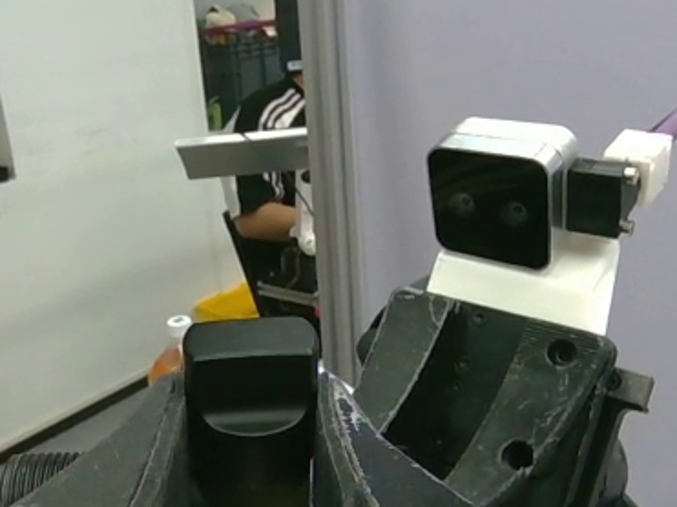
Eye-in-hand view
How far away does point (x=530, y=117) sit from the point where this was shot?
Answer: 60.6 cm
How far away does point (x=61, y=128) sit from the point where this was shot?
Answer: 239.9 cm
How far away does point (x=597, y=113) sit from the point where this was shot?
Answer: 57.7 cm
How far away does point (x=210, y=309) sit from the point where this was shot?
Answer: 292.6 cm
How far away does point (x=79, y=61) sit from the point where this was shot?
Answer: 242.9 cm
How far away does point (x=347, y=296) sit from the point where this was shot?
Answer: 73.8 cm
